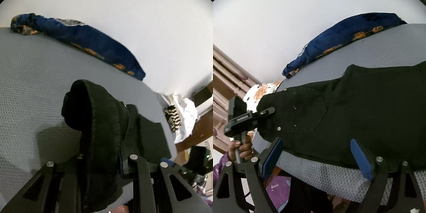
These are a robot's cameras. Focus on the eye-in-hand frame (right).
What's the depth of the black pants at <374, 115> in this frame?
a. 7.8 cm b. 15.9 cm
b
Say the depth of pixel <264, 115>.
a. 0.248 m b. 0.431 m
a
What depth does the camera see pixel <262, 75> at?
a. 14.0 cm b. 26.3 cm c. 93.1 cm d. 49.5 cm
c
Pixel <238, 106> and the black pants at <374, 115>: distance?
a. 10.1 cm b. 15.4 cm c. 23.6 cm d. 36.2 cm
d
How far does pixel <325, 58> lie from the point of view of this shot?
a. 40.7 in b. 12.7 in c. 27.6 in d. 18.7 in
d
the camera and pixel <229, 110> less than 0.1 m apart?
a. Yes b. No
b
